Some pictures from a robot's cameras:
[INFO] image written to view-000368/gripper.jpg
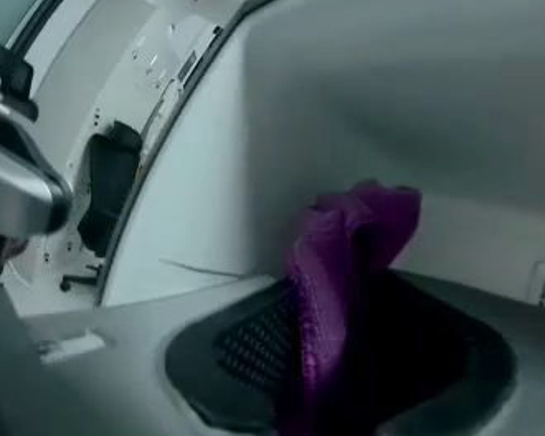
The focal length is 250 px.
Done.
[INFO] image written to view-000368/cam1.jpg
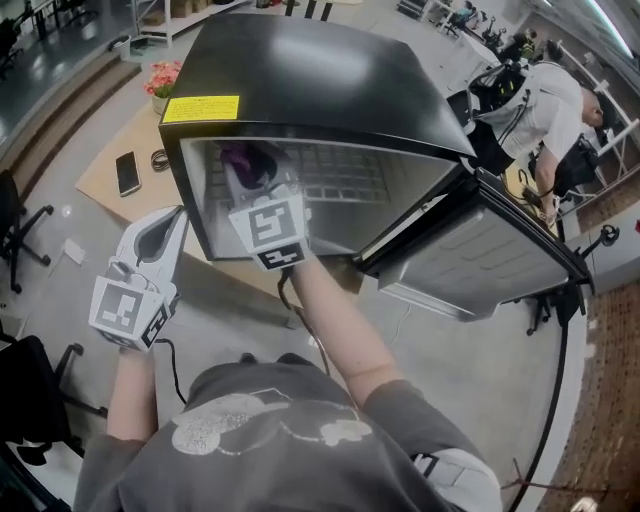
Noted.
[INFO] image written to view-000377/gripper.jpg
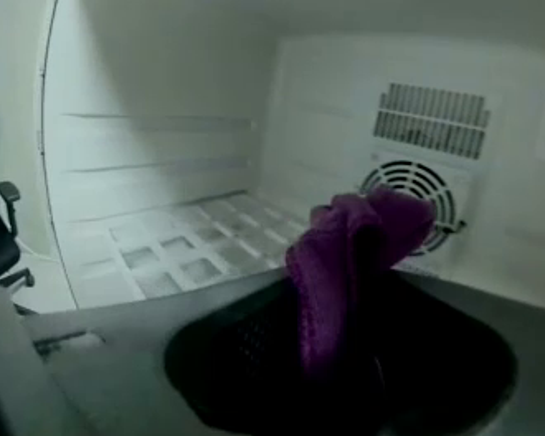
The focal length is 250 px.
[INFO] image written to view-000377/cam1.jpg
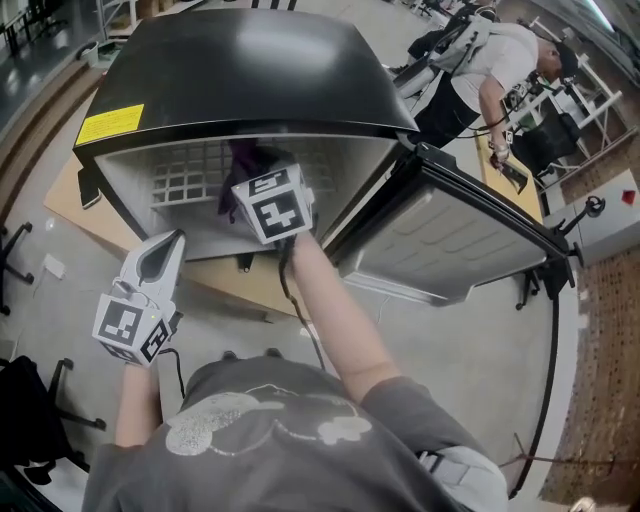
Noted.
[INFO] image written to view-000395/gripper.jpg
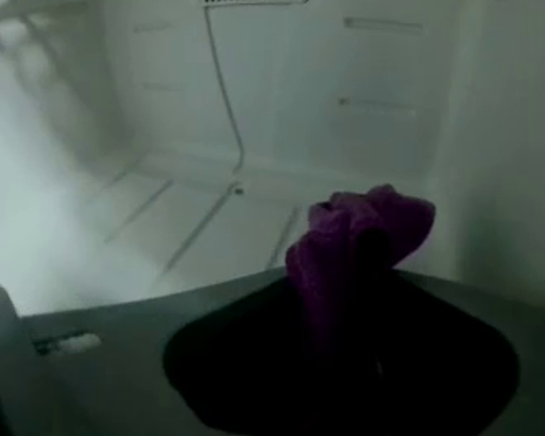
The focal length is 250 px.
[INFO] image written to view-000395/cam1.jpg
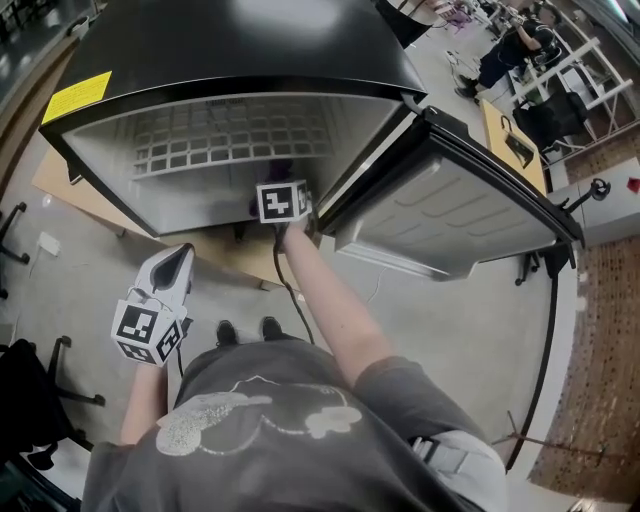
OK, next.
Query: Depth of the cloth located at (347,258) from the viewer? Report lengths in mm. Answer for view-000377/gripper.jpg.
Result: 83
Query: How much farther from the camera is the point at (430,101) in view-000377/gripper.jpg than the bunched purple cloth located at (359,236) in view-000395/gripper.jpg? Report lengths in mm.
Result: 53
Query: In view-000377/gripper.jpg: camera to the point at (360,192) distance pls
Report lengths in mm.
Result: 200
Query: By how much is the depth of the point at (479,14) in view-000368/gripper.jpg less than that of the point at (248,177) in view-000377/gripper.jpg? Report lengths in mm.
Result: 257
